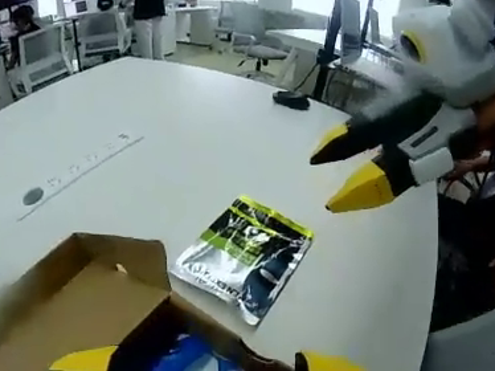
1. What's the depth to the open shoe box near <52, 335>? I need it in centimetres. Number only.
21.1
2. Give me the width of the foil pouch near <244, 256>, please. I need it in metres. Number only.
0.120
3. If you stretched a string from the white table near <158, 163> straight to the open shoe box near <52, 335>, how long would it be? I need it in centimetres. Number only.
32.2
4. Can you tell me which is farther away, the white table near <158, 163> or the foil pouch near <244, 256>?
white table
